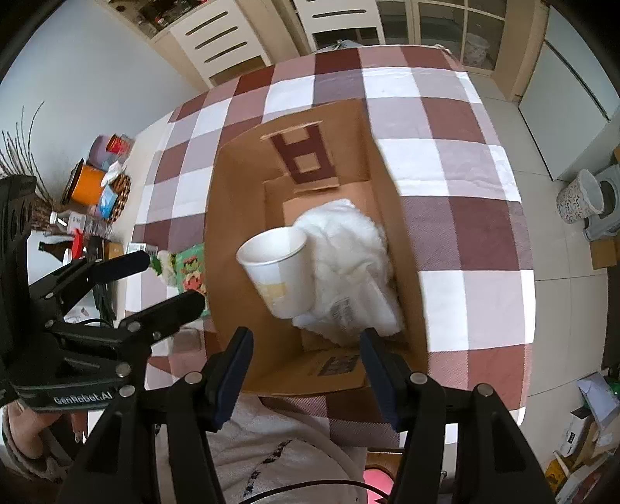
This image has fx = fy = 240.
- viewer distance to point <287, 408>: 12.0 inches
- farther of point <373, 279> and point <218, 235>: point <373, 279>
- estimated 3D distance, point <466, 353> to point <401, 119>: 13.6 inches
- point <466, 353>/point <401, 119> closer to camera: point <466, 353>
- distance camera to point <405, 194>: 11.5 inches
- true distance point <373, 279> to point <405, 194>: 5.6 inches
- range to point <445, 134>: 10.6 inches
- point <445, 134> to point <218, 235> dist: 12.9 inches
